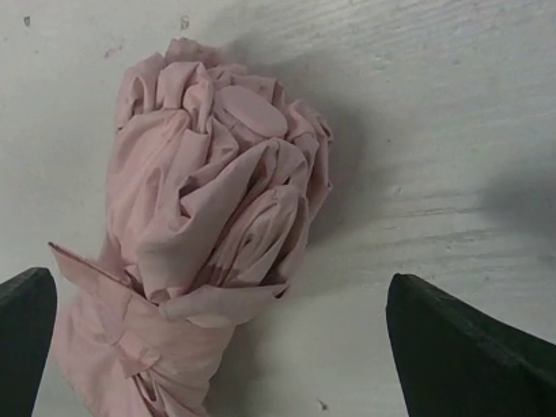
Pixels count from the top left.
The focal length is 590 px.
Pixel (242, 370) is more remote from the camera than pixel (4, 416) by 14.2 cm.
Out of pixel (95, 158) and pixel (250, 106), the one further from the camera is pixel (95, 158).
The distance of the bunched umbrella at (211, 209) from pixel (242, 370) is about 11.9 cm.
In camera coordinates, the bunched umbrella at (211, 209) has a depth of 15.4 cm.
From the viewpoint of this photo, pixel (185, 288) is 17.2 cm away.
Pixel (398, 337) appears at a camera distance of 14.1 cm.
